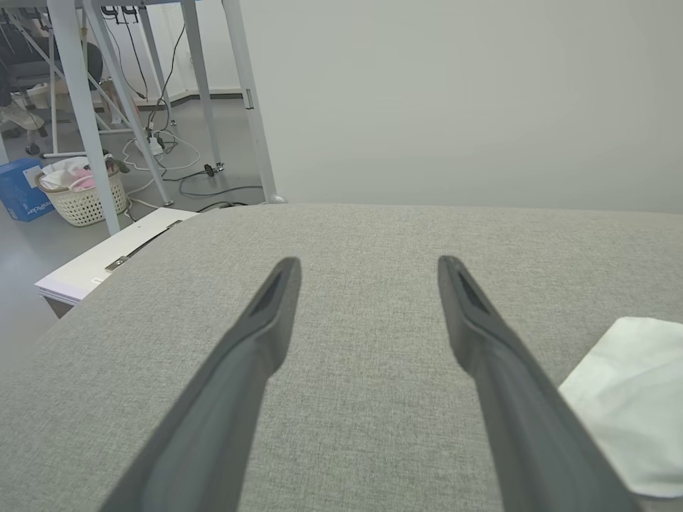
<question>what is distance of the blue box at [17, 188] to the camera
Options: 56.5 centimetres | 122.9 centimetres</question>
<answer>122.9 centimetres</answer>
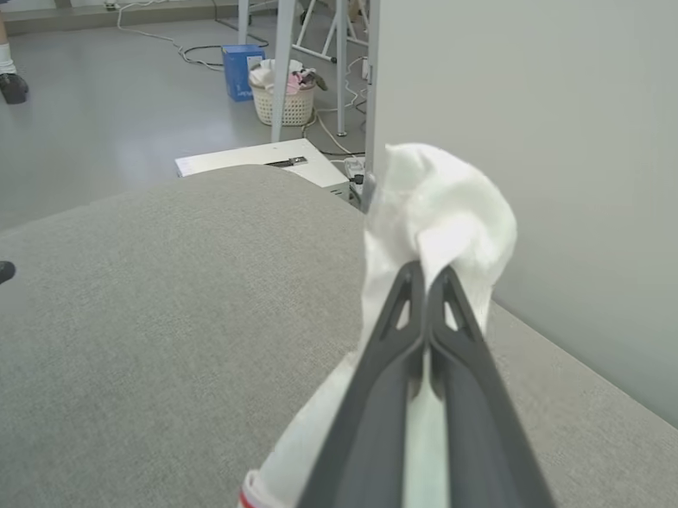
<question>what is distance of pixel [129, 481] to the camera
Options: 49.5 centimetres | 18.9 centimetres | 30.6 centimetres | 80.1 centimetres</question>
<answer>30.6 centimetres</answer>
